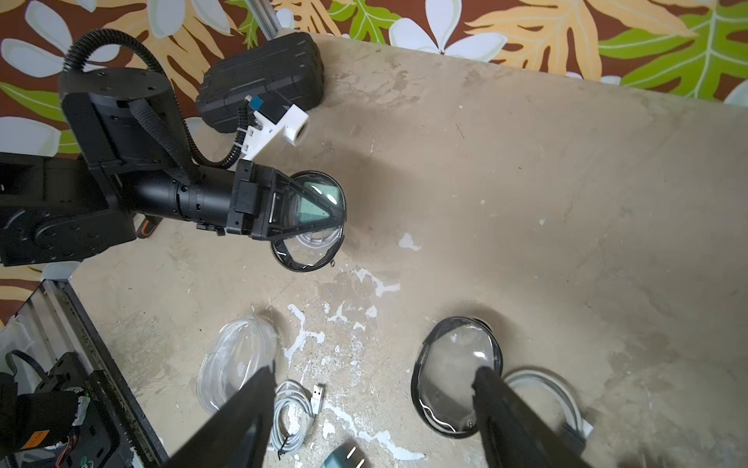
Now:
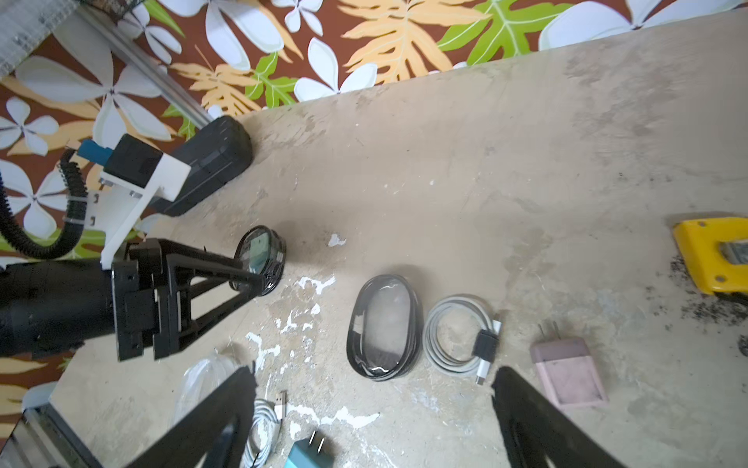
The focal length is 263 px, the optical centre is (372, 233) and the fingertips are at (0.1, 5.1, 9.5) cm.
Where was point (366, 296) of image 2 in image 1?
[441, 330]
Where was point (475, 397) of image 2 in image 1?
out of view
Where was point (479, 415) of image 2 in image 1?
out of view
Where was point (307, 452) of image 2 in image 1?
[343, 464]
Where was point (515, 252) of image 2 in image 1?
[627, 350]
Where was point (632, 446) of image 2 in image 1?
out of view
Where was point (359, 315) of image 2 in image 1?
[427, 345]
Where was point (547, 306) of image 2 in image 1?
[649, 429]
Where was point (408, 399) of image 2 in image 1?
[460, 455]
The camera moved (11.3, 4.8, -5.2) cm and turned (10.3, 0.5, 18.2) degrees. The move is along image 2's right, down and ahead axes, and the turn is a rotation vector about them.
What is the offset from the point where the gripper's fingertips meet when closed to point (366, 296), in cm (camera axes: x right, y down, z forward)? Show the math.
Same point in image 1: (441, 330)
Lens distortion: small
Without the rotation = (441, 330) rotated by (-10.3, -0.5, -18.2) degrees = (481, 358)
Disparity in x = 481 − 366 = 115 px
Pixels from centre = 481 − 372 = 109 px
Depth = (focal length × move right − pixels from centre × move ahead) / disparity = (263 × 11.3 − 109 × (-5.2)) / 115 = (2971.9 − (-566.8)) / 115 = 3538.7 / 115 = 30.8 cm
Right of the camera ≈ -0.7 cm
Down from the camera ≈ 7.0 cm
Offset = (right, down, depth) − fingertips = (-0.7, 7.0, 30.8) − (0.1, 5.1, 9.5) = (-0.8, 1.9, 21.3) cm
If I closed now, would that point be between the fingertips? no
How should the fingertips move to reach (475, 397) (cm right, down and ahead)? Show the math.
Same point in image 1: out of view, so can't triangulate
Estimated depth ≈ 25.1 cm
Right of the camera ≈ 9.9 cm
Down from the camera ≈ 14.7 cm
Offset = (right, down, depth) − fingertips = (9.9, 14.7, 25.1) − (0.1, 5.1, 9.5) = (9.8, 9.6, 15.6) cm
If I closed now, would that point be between the fingertips? no
